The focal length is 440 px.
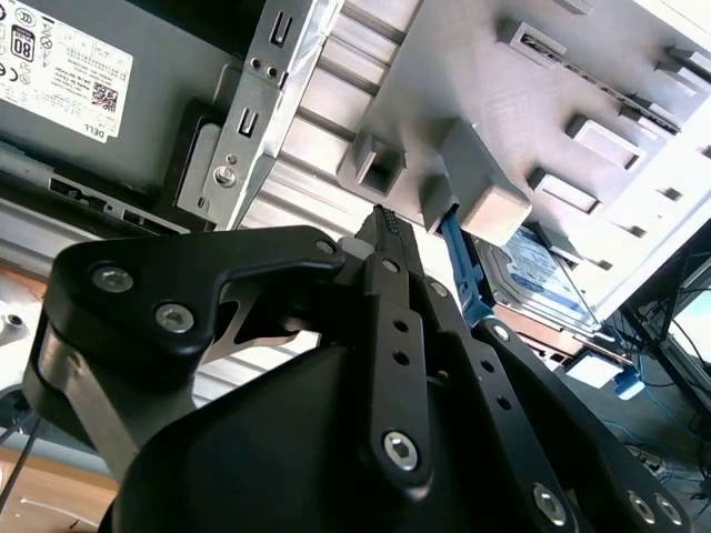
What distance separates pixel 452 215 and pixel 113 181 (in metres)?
0.226

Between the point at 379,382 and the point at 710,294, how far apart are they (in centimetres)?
151.5

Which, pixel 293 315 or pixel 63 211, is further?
pixel 63 211

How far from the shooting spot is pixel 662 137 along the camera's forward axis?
31.1cm

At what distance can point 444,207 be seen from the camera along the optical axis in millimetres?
329

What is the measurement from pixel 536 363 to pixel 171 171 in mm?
164

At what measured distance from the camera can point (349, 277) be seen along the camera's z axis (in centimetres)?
11.6

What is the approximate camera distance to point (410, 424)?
2.70 inches

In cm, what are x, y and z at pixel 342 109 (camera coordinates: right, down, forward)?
(-0.9, -11.9, 33.7)

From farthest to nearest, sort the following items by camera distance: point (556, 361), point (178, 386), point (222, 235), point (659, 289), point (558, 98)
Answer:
point (659, 289)
point (558, 98)
point (556, 361)
point (222, 235)
point (178, 386)

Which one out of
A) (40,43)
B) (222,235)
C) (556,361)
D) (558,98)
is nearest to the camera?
(222,235)

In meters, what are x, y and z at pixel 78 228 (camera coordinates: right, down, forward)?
(-0.130, -0.017, 0.205)

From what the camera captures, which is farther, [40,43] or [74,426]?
[40,43]

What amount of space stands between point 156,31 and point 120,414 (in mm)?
162

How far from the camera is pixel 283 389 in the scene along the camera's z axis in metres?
0.074

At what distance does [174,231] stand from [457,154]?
19.0 centimetres

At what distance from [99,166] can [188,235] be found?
0.467 feet

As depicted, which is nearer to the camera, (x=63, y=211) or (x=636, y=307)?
(x=63, y=211)

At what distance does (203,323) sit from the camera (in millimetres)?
75

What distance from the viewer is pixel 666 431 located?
1710mm

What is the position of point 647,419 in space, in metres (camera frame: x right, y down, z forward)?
(1.130, 0.600, 1.678)

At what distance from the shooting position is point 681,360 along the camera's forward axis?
1.138 m

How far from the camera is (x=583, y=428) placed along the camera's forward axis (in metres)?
0.090
